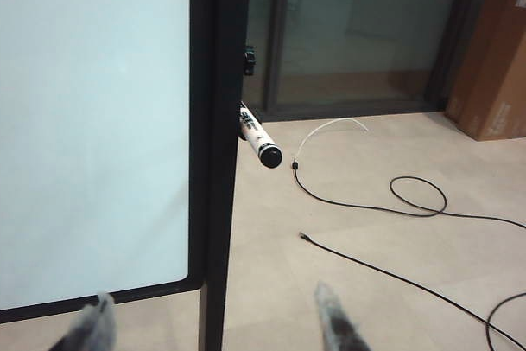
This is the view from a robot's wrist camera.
How far is the whiteboard at (77, 122) laterally from where the fingertips are?
(A) left by 11.7 cm
(B) right by 11.7 cm
A

How far is the pen at (258, 140) laterally from where the fingertips are?
right by 0.8 cm

Looking down the gripper's axis, how far ahead of the tips is the pen at (258, 140)?
(A) 17.0 cm
(B) 24.2 cm
A

Please tell me the depth of the whiteboard at (77, 122) as seen from the camera.
(A) 49.8 cm
(B) 27.2 cm
(C) 91.0 cm
B

